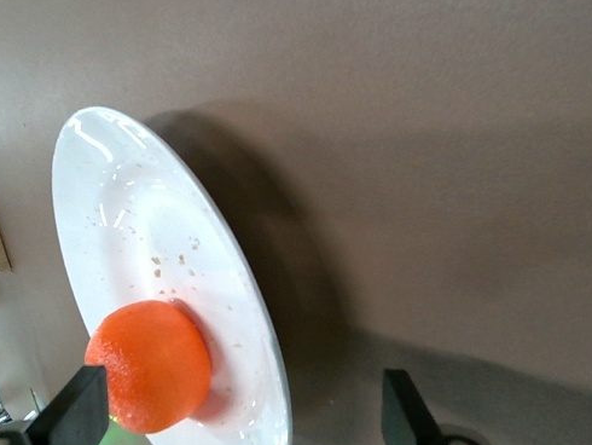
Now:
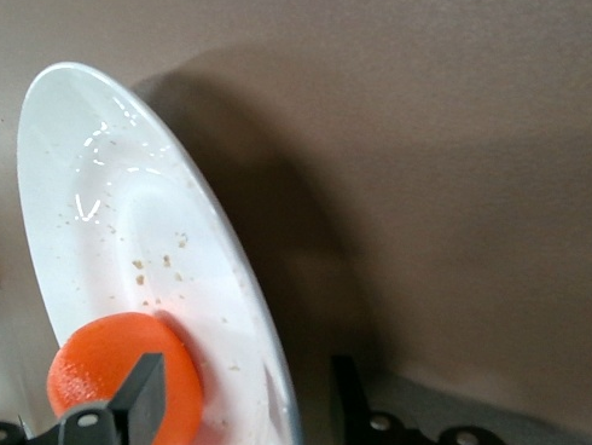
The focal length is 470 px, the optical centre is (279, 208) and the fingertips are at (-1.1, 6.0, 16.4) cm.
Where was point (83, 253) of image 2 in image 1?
[107, 249]
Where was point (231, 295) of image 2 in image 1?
[235, 288]
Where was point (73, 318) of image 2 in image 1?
[98, 303]
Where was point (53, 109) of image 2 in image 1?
[85, 137]
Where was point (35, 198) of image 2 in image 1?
[66, 203]
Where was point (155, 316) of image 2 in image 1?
[170, 303]
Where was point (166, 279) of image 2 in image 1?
[180, 274]
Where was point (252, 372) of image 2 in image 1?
[252, 349]
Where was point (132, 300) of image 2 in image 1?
[149, 289]
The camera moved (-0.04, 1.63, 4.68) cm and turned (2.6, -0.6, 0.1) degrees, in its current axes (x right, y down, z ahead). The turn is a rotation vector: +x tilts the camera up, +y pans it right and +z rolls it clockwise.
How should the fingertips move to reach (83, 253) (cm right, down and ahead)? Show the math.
In image 1: (107, 249)
Lens distortion: small
With the camera's turn undone = (107, 249) rotated by (-2.6, 0.6, -0.1) degrees = (112, 271)
Shift in x = 112 - 83 = 29 px
Pixels from centre = 112 - 279 = -167 px
Depth = (focal length * move right - pixels from centre * move ahead) / shift = (470 * (-0.04) - (-167) * 4.68) / 29 = (-18.8 - (-781.56)) / 29 = 762.76 / 29 = 26.3 cm
Right of the camera = (x - centre x) * depth / focal length = (83 - 279) * 26.3 / 470 = -11.0 cm
Down from the camera = (y - centre y) * depth / focal length = (253 - 208) * 26.3 / 470 = 2.5 cm
Offset = (right, down, depth) - fingertips = (-11.0, 2.5, 26.3) - (-1.1, 6.0, 16.4) = (-9.9, -3.5, 9.9) cm
Is that point where the fingertips would close? no
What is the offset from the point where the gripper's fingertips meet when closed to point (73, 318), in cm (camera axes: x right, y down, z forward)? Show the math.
In image 1: (98, 303)
Lens distortion: small
With the camera's turn undone = (98, 303) rotated by (-2.6, 0.6, -0.1) degrees = (102, 325)
Shift in x = 102 - 73 = 29 px
Pixels from centre = 102 - 279 = -177 px
Depth = (focal length * move right - pixels from centre * move ahead) / shift = (470 * (-0.04) - (-177) * 4.68) / 29 = (-18.8 - (-828.36)) / 29 = 809.56 / 29 = 27.9 cm
Right of the camera ~ -12.4 cm
Down from the camera ~ 6.6 cm
Offset = (right, down, depth) - fingertips = (-12.4, 6.6, 27.9) - (-1.1, 6.0, 16.4) = (-11.3, 0.6, 11.5) cm
Is that point where the fingertips would close? no
